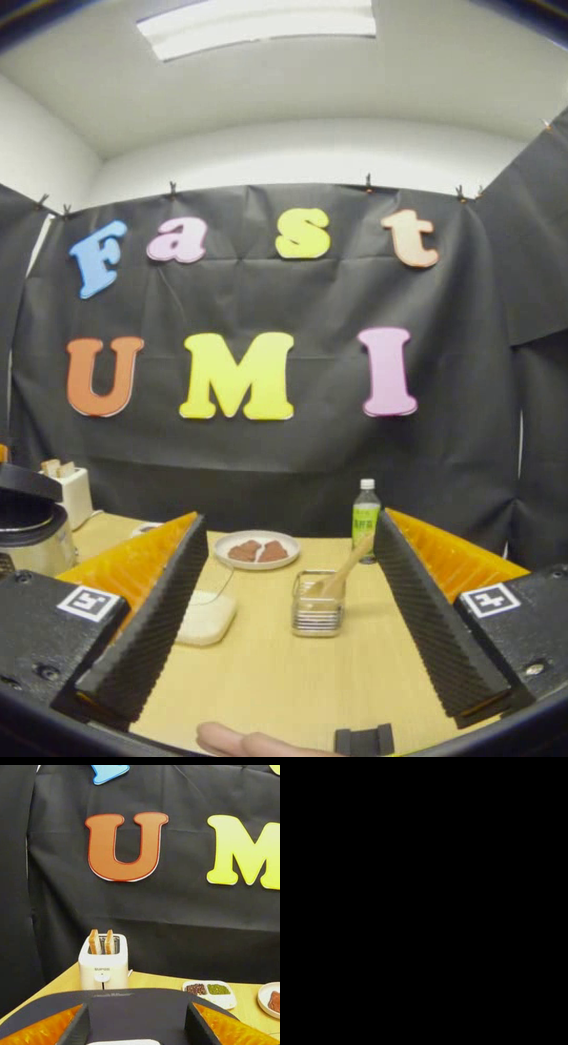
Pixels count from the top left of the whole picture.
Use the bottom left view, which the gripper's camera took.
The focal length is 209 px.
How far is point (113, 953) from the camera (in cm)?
54.2
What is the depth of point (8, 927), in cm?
70.6
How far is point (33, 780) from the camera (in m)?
0.62
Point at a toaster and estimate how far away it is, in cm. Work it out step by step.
Location: (103, 962)
Edge pixels: (79, 964), (128, 960)
Size in the image = sqrt((128 - 79)^2 + (964 - 960)^2) = 49 px
Actual size: about 11.5 cm
Depth = focal length * actual size / size in the image = 209 * 11.5 / 49 = 49.1 cm
